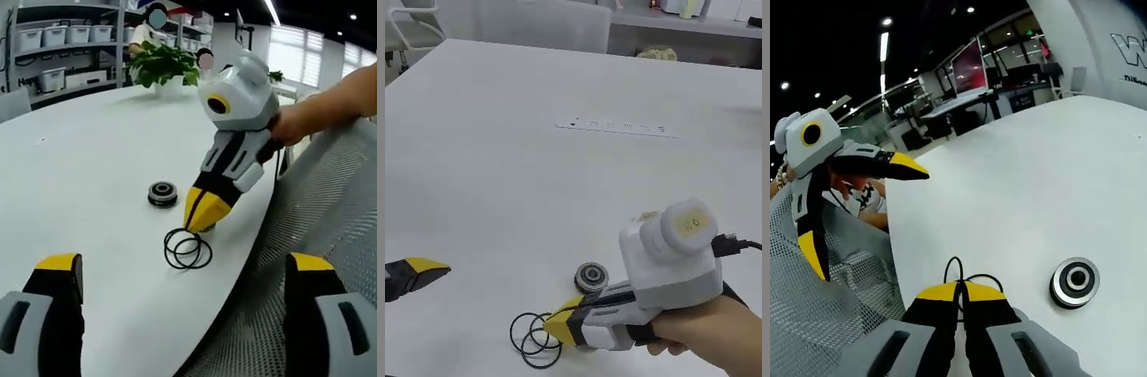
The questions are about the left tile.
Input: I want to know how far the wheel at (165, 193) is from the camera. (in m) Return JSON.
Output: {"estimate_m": 0.272}
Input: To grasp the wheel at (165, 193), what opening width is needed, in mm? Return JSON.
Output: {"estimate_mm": 43}
